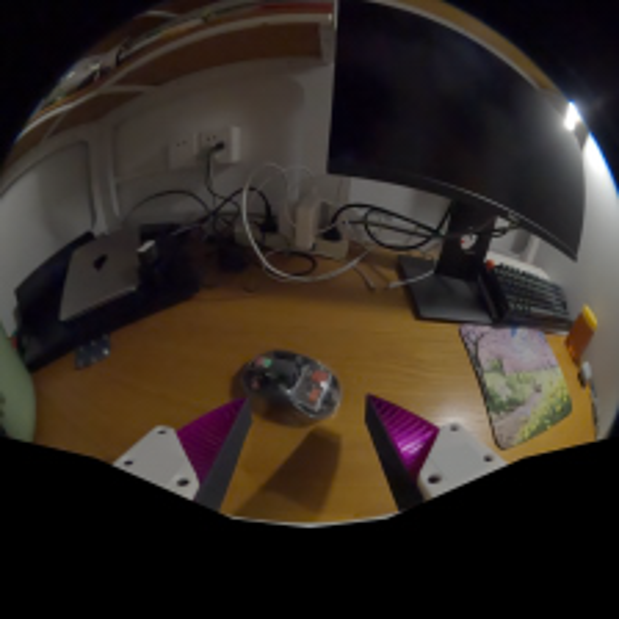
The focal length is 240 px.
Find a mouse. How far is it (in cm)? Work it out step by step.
Location: (305, 382)
Edges: (248, 364), (338, 399)
Apparent span = sqrt((338 - 248)^2 + (399 - 364)^2) = 97 px
Physical span ≈ 9.4 cm
Depth = focal length * physical span / apparent span = 240 * 9.4 / 97 = 23.3 cm
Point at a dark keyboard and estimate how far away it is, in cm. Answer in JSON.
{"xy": [512, 294], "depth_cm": 31.4}
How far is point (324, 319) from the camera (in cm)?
32.7
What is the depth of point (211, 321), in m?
0.307
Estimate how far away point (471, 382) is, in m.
0.248
